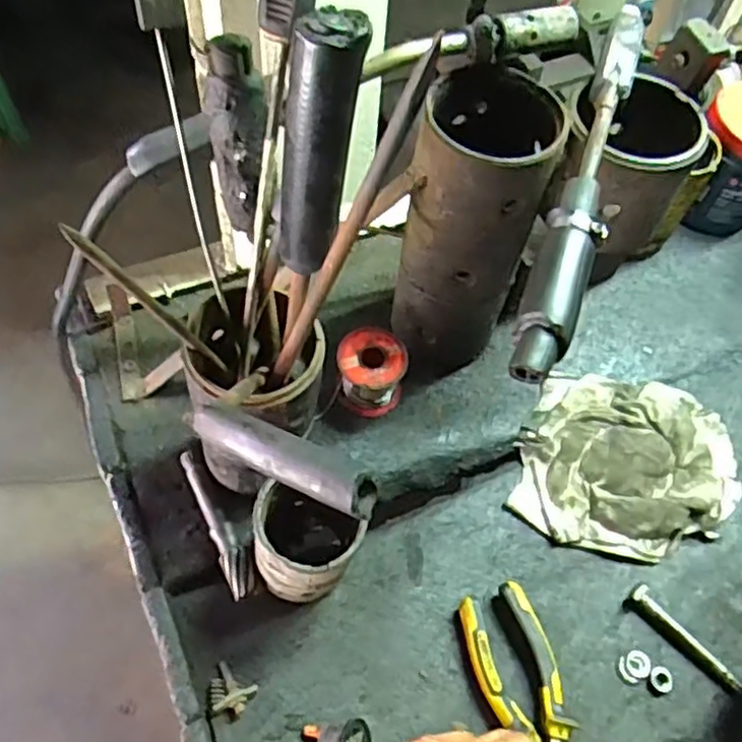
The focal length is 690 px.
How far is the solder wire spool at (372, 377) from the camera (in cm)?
55.6
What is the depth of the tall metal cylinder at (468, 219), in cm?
51.7
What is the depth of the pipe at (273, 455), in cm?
25.3
